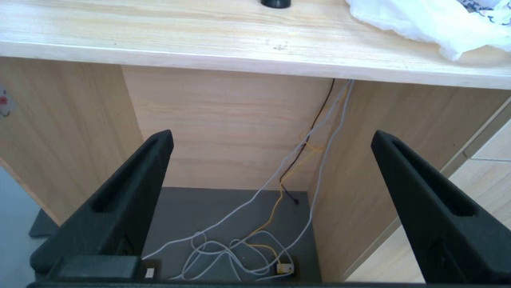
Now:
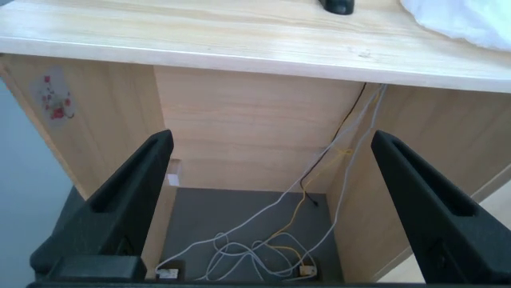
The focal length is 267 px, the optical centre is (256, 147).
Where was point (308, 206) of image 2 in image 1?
[289, 204]
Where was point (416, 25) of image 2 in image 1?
[350, 17]
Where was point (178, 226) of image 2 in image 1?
[156, 225]
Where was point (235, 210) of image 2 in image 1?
[214, 209]
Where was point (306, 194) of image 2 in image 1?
[286, 192]
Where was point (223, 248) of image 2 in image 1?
[201, 247]
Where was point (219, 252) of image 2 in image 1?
[196, 251]
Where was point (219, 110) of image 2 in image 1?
[191, 108]
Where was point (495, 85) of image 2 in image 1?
[406, 75]
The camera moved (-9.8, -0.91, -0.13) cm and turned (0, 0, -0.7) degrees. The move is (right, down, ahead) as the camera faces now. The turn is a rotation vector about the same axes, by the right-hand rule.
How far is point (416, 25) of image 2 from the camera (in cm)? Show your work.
In image 1: (350, 17)
Lens distortion: small
Corrected for the turn = (350, 17) rotated by (0, 0, 0.7) degrees = (352, 18)
Disparity in x = 352 - 416 = -64 px
Pixels from centre = 352 - 256 = 96 px
Depth = (focal length × move right - pixels from centre × move ahead) / disparity = (267 × (-9.8) - 96 × (-0.13)) / (-64) = (-2616.6 - (-12.48)) / (-64) = -2604.12 / (-64) = 40.7 cm
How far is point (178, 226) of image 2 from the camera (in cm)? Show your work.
In image 1: (156, 225)
Lens distortion: small
Corrected for the turn = (156, 225) rotated by (0, 0, 0.7) degrees = (155, 224)
Disparity in x = 155 - 178 = -23 px
Pixels from centre = 155 - 256 = -101 px
Depth = (focal length × move right - pixels from centre × move ahead) / disparity = (267 × (-9.8) - (-101) × (-0.13)) / (-23) = (-2616.6 - 13.13) / (-23) = -2629.73 / (-23) = 114.3 cm
